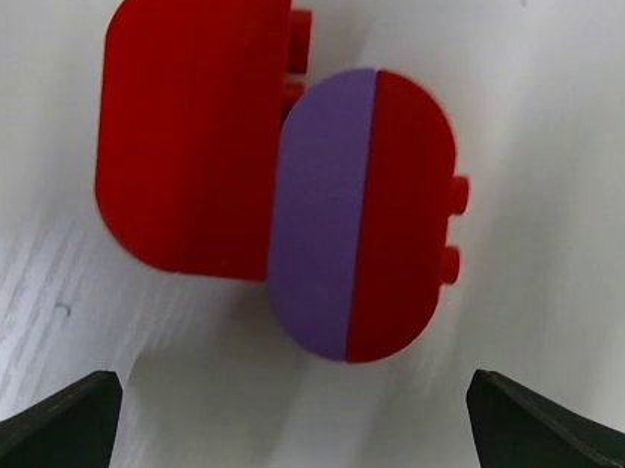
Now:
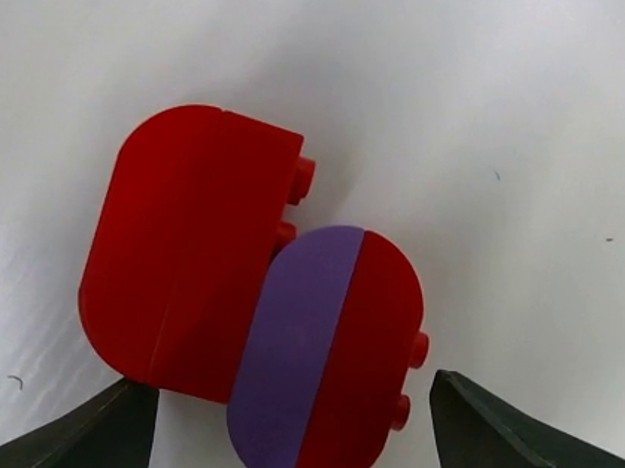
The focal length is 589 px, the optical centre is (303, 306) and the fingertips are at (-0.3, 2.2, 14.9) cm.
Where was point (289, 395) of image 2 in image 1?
[327, 262]
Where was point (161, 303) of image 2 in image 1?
[178, 186]
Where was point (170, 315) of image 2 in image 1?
[189, 197]
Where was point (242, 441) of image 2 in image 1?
[287, 318]
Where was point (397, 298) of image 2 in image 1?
[425, 140]
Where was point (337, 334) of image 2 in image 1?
[366, 189]
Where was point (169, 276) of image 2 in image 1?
[180, 157]
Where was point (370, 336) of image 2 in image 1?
[402, 184]
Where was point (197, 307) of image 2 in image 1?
[215, 185]
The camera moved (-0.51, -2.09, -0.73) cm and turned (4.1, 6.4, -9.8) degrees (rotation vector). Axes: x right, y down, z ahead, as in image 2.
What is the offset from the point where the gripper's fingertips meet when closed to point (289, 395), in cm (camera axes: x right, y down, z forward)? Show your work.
Match in image 1: (327, 262)
Lens distortion: small
With the camera's turn undone = (327, 262) rotated by (-4.1, -6.4, 9.8) degrees = (265, 303)
Shift in y = 303 − 395 = -92 px
Pixels from centre = 303 − 306 = -3 px
Depth = (focal length × move down − pixels from centre × move ahead) ÷ shift = (589 × (-2.09) − (-3) × (-0.73)) ÷ (-92) = (-1231.01 − 2.19) ÷ (-92) = -1233.2 ÷ (-92) = 13.4 cm
Right of the camera = (x − centre x) × depth ÷ focal length = (289 − 303) × 13.4 ÷ 589 = -0.3 cm
Down from the camera = (y − centre y) × depth ÷ focal length = (395 − 306) × 13.4 ÷ 589 = 2.0 cm
From the fingertips = (right, down, depth) − fingertips = (-0.3, 2.0, 13.4) − (-0.3, 2.2, 14.9) = (0.0, -0.2, -1.5) cm
Is that point where the fingertips would close? maybe
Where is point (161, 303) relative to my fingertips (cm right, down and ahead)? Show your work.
Match in image 1: (178, 186)
Lens distortion: small
With the camera's turn undone = (178, 186) rotated by (-4.1, -6.4, 9.8) degrees = (129, 201)
Shift in y = 201 − 303 = -102 px
Pixels from centre = 201 − 306 = -105 px
Depth = (focal length × move down − pixels from centre × move ahead) ÷ shift = (589 × (-2.09) − (-105) × (-0.73)) ÷ (-102) = (-1231.01 − 76.65) ÷ (-102) = -1307.66 ÷ (-102) = 12.8 cm
Right of the camera = (x − centre x) × depth ÷ focal length = (161 − 303) × 12.8 ÷ 589 = -3.1 cm
Down from the camera = (y − centre y) × depth ÷ focal length = (303 − 306) × 12.8 ÷ 589 = -0.1 cm
From the fingertips = (right, down, depth) − fingertips = (-3.1, -0.1, 12.8) − (-0.3, 2.2, 14.9) = (-2.8, -2.3, -2.1) cm
Is that point where the fingertips would close? no
